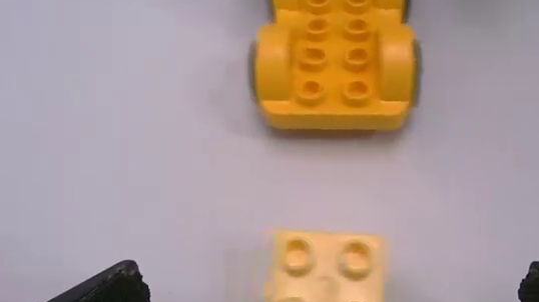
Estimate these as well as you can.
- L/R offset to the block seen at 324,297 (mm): left by 2
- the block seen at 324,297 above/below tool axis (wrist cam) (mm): down by 8
